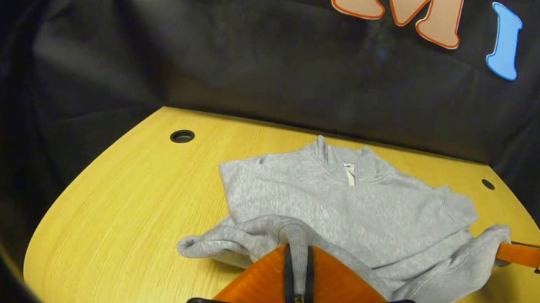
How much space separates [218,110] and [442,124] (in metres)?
0.57

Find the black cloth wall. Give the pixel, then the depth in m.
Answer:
(275, 60), 0.427 m

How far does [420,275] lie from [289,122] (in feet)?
1.44

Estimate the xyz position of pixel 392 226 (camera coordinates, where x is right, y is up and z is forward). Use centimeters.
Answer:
(17.1, -12.3, 26.5)

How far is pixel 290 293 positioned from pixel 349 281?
1.23 inches

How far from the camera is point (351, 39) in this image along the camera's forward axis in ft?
1.22

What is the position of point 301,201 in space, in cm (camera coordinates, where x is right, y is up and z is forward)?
(3.9, -7.1, 27.2)

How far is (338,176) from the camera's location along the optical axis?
0.37m

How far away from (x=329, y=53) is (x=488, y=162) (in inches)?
26.38

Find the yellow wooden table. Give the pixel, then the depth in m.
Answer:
[122,226], 0.241 m

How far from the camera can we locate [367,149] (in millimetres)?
436

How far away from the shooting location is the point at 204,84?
19.13 inches

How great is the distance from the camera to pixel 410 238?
0.24 metres

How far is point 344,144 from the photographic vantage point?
494 mm

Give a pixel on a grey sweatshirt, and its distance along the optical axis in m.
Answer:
[345,213], 0.279 m

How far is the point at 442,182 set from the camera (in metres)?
0.39

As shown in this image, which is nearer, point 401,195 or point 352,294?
point 352,294

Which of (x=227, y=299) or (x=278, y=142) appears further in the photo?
(x=278, y=142)

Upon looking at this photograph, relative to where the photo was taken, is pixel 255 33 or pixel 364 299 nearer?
pixel 364 299

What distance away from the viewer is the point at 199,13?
1.222ft
